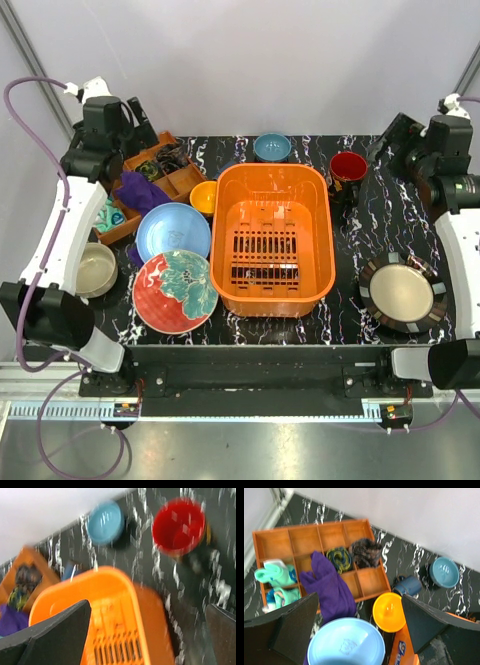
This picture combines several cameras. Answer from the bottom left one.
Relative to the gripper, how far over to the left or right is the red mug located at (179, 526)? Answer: 0.070m to the right
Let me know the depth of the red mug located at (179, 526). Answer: 0.451m
